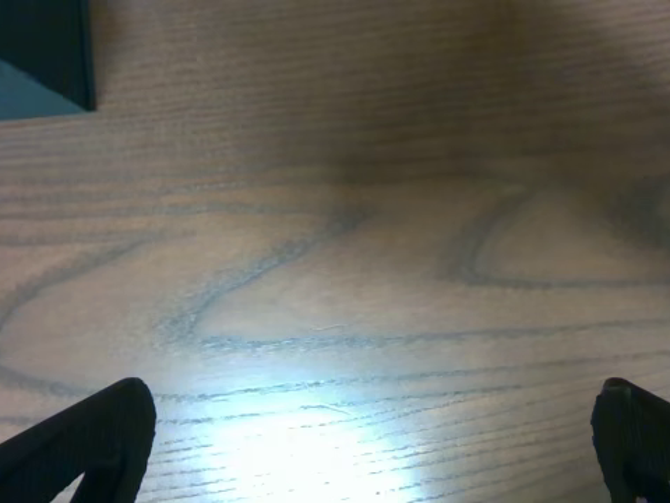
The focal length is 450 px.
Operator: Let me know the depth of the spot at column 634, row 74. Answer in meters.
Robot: 0.222 meters.
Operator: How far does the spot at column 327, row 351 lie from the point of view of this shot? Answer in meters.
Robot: 0.223 meters.
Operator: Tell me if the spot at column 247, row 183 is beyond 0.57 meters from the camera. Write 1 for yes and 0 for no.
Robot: 0
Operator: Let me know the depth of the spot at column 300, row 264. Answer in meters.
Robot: 0.225 meters.
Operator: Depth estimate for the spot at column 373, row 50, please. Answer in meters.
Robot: 0.229 meters.
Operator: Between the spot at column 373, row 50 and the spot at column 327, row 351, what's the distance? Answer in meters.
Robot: 0.153 meters.
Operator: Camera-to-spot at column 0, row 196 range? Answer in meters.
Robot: 0.233 meters.
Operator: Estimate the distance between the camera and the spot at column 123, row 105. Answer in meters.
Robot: 0.233 meters.
